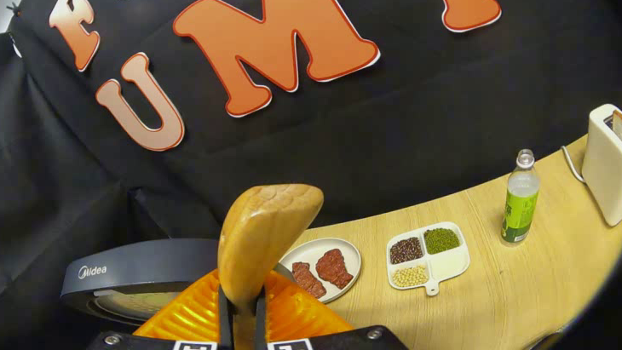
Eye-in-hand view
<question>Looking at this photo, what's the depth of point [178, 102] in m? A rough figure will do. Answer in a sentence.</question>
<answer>The estimated depth of point [178, 102] from the camera is 0.60 metres.</answer>
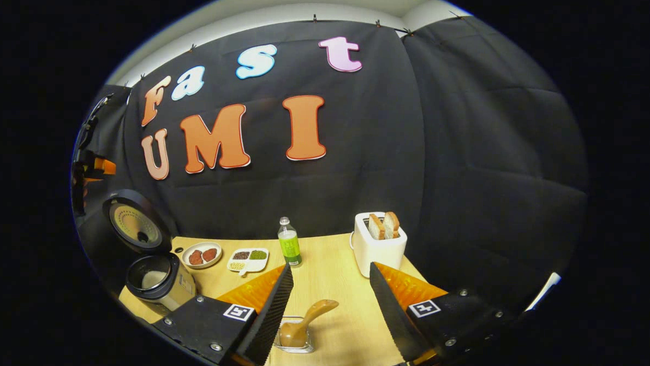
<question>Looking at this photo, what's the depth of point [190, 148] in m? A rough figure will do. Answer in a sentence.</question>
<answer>The estimated depth of point [190, 148] from the camera is 0.64 metres.</answer>
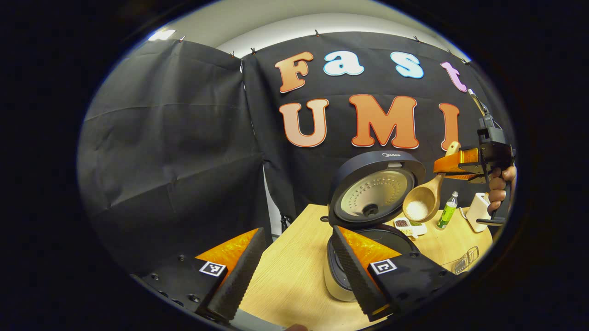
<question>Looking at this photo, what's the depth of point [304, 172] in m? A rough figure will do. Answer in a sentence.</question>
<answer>The estimated depth of point [304, 172] from the camera is 0.98 metres.</answer>
